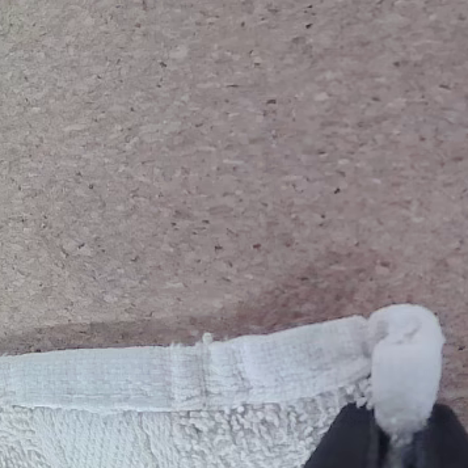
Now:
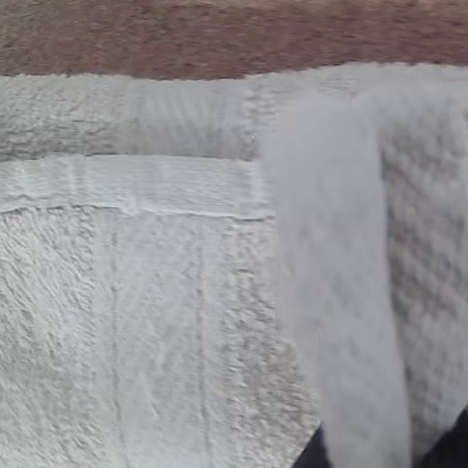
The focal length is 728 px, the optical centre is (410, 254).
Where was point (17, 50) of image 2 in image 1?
out of view
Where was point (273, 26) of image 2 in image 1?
out of view
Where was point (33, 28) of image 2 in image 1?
out of view
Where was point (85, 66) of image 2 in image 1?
out of view
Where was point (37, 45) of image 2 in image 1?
out of view
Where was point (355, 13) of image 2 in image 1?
out of view
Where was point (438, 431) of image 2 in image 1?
on the gripper
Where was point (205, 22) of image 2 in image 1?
out of view
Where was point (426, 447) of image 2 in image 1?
on the gripper
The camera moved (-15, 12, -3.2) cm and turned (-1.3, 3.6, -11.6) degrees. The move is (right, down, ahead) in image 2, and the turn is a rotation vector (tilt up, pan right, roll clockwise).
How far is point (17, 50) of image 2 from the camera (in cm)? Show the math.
In image 1: out of view, so can't triangulate
Depth ≈ 14.9 cm
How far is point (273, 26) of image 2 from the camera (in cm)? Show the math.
In image 1: out of view, so can't triangulate
Depth ≈ 14.8 cm
